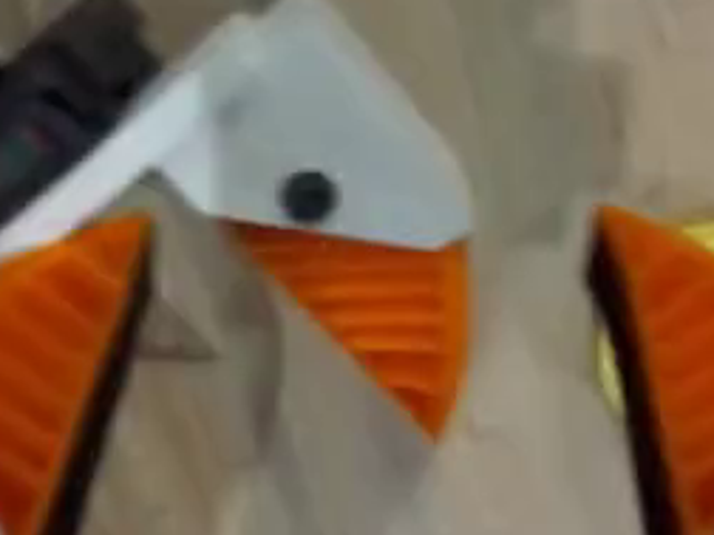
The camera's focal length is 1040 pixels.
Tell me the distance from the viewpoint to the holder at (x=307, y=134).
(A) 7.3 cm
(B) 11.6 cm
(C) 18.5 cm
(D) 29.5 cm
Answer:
C
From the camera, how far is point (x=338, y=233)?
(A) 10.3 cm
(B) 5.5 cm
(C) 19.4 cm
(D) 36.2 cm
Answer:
C
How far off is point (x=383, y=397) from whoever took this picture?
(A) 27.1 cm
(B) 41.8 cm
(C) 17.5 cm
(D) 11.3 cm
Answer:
B
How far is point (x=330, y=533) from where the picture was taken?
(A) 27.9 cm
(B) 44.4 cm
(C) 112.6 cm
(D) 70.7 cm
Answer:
B
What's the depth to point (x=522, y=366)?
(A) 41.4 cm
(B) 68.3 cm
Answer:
A
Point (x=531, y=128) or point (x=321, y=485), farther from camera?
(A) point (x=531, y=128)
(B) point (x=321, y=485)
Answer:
B
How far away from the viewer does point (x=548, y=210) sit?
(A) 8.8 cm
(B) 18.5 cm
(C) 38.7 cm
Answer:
C
